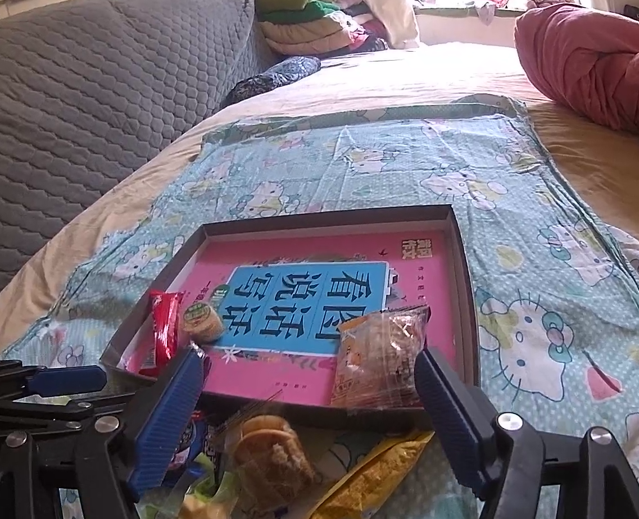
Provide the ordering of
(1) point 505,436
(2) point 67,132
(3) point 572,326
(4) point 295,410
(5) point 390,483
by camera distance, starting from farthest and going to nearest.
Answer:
(2) point 67,132, (3) point 572,326, (4) point 295,410, (5) point 390,483, (1) point 505,436

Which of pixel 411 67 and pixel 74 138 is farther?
pixel 411 67

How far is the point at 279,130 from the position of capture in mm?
717

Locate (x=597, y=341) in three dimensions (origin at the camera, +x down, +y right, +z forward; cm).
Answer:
(6.5, 22.5, 20.7)

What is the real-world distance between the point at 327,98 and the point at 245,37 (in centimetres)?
86.8

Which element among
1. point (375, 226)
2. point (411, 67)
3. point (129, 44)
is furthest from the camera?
point (411, 67)

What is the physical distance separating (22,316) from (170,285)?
0.300 metres

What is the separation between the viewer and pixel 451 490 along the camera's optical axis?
6.19 inches

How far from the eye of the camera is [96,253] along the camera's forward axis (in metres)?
0.471

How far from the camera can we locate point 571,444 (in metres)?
0.063

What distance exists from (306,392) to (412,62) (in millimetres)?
1301

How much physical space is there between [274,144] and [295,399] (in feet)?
1.827

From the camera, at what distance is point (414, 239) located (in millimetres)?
350

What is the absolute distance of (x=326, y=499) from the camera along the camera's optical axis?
15.4 centimetres

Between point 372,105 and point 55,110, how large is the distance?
764 millimetres

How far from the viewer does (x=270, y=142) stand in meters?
0.683

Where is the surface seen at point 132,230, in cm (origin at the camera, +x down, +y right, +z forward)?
(-4.9, -30.5, 50.7)

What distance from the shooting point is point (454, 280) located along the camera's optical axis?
28.8 centimetres

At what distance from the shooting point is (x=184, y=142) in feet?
2.742

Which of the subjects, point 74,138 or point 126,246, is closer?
point 126,246

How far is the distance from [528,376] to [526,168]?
34.6 centimetres

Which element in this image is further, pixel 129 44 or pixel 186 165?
pixel 129 44

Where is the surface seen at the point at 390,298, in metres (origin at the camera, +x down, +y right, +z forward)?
(0.034, 0.062, 0.294)
